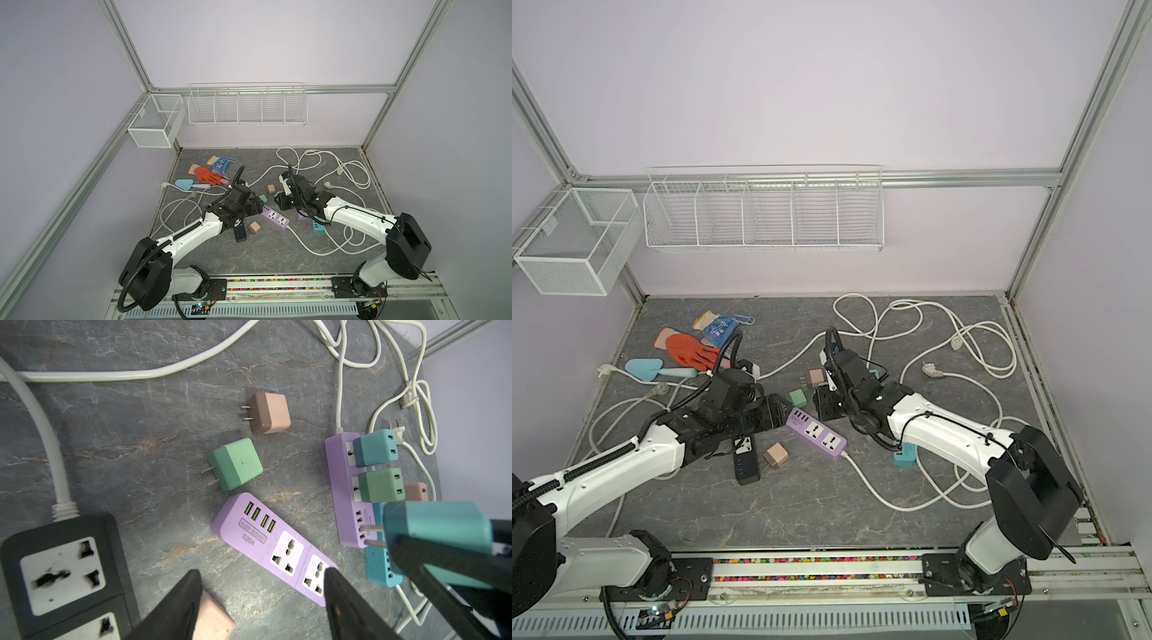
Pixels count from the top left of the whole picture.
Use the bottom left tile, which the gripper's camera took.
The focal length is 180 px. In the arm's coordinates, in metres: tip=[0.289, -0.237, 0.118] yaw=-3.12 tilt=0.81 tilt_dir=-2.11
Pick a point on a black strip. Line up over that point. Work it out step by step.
Black strip: pixel (64, 570)
Going straight down, the gripper lands at: (206, 548)
Error right in the image ≈ -0.097 m
Error up in the image ≈ 0.001 m
Image right, in the arm's axes = (cos(yaw), sin(yaw)) = (cos(-3.12), sin(-3.12)) = (-1.000, -0.022)
Image up, in the arm's axes = (-sin(yaw), cos(yaw)) = (0.022, -1.000)
Move = error right × image right + error up × image up = -0.097 × (-1.000, -0.022) + 0.001 × (0.022, -1.000) = (0.097, 0.001) m
New position = tip + move = (0.289, -0.237) + (0.097, 0.001) = (0.386, -0.236) m
Distance to move = √(0.097² + 0.001²) = 0.097 m
Lined up before the move (within 0.02 m)? 0.097 ≥ 0.02, so no
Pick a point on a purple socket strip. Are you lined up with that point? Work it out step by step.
Purple socket strip: pixel (277, 549)
Going straight down, the gripper lands at: (206, 548)
Error right in the image ≈ 0.065 m
Error up in the image ≈ -0.002 m
Image right, in the arm's axes = (cos(yaw), sin(yaw)) = (cos(-3.12), sin(-3.12)) = (-1.000, -0.022)
Image up, in the arm's axes = (-sin(yaw), cos(yaw)) = (0.022, -1.000)
Move = error right × image right + error up × image up = 0.065 × (-1.000, -0.022) + (-0.002) × (0.022, -1.000) = (-0.065, 0.001) m
New position = tip + move = (0.289, -0.237) + (-0.065, 0.001) = (0.224, -0.236) m
Distance to move = √((-0.065)² + 0.001²) = 0.065 m
Lined up (within 0.02 m)? 0.065 ≥ 0.02, so no
